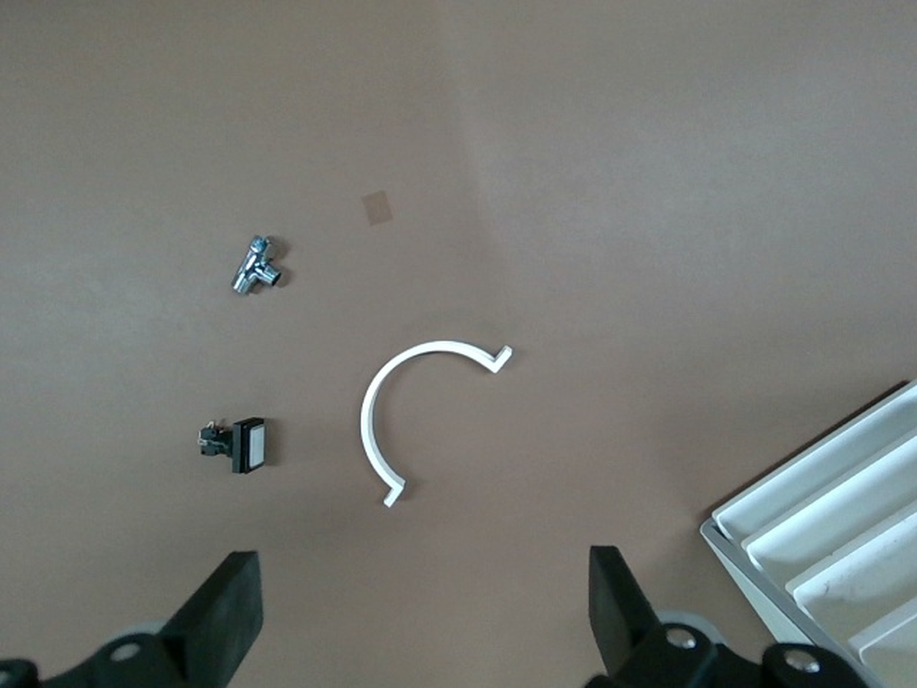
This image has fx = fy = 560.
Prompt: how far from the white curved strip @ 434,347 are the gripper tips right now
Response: 393 millimetres

